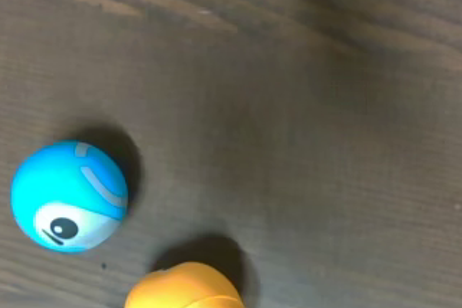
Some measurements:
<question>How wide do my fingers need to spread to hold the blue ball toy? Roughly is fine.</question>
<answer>6 cm</answer>
